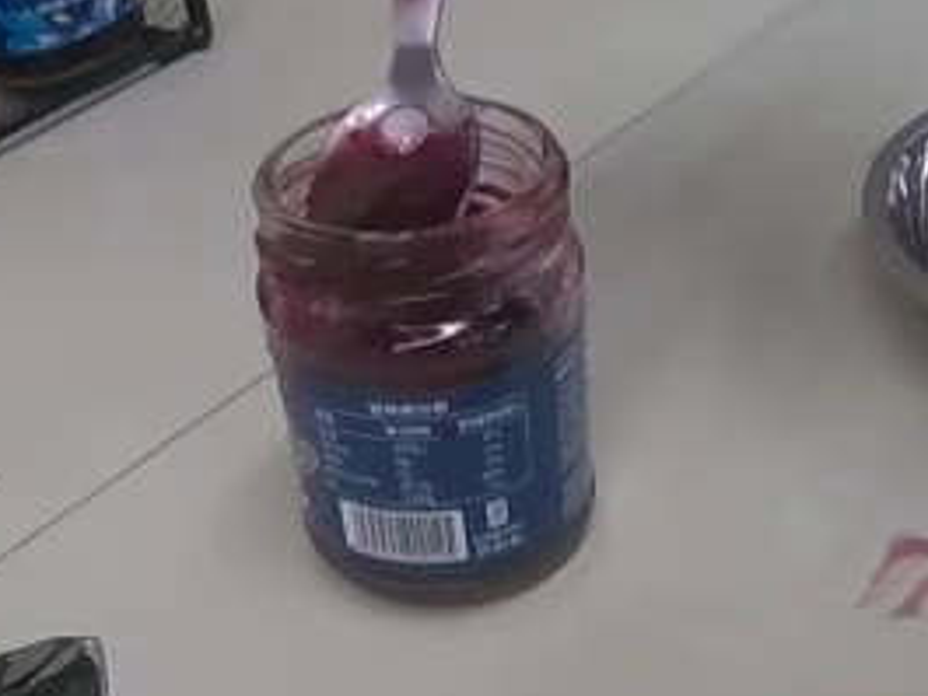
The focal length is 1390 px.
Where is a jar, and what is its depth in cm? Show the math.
Pixel: (421, 344)
Opposite edges: (278, 373), (581, 339)
Apparent size = sqrt((581 - 278)**2 + (373 - 339)**2) = 305 px
Physical size ~ 5.3 cm
Distance = focal length * physical size / apparent size = 1390 * 5.3 / 305 = 24.2 cm
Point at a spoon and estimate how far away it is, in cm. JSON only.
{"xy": [400, 159], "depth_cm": 22.8}
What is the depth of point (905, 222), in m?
0.312
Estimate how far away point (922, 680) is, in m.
0.238
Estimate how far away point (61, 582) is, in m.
0.285
